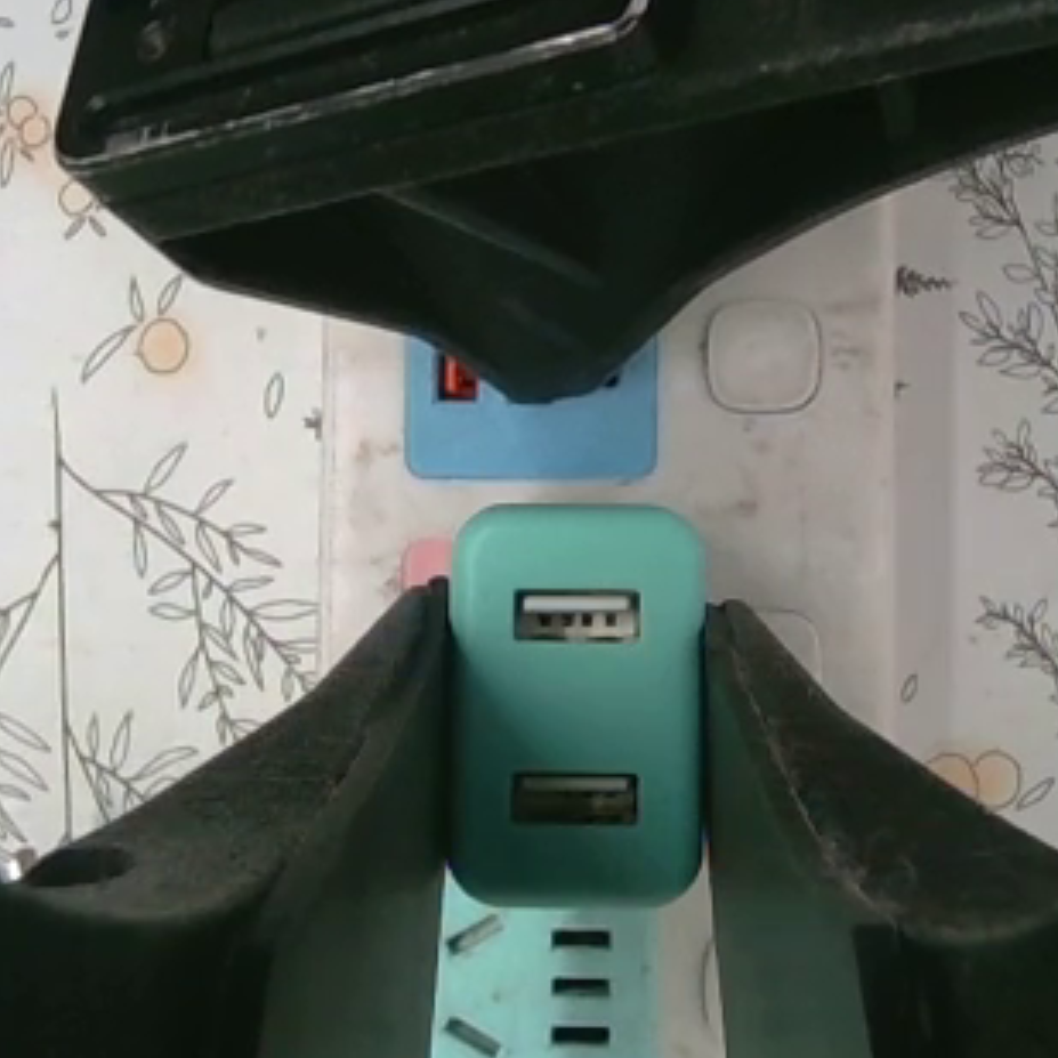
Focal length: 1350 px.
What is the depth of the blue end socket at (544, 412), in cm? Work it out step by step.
Physical size ≈ 3.4 cm
Endpoints: (402, 412), (659, 412)
Size in the image = 659 − 402 = 257 px
Depth = focal length × physical size / size in the image = 1350 × 3.4 / 257 = 17.9 cm
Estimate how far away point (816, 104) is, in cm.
11.8
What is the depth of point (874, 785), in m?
0.091
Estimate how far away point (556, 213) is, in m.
0.134
